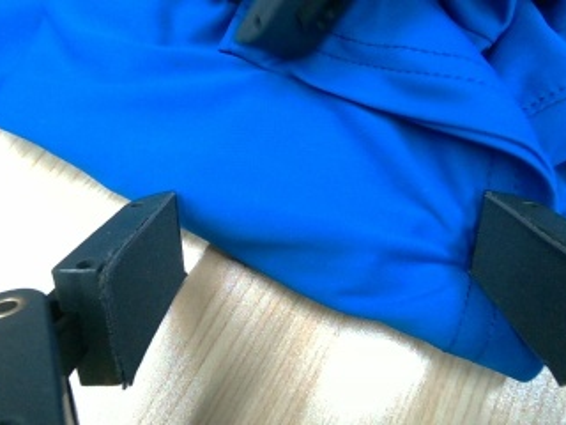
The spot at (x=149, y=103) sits 0.11 meters from the camera.
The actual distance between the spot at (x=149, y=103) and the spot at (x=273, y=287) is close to 0.06 meters.
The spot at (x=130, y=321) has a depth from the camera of 0.07 meters.
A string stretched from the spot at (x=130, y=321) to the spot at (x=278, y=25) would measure 0.08 meters.
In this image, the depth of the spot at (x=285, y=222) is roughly 0.09 meters.
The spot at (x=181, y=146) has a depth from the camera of 0.10 meters.
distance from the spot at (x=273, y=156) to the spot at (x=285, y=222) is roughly 0.02 meters
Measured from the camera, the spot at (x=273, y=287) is 0.10 meters away.
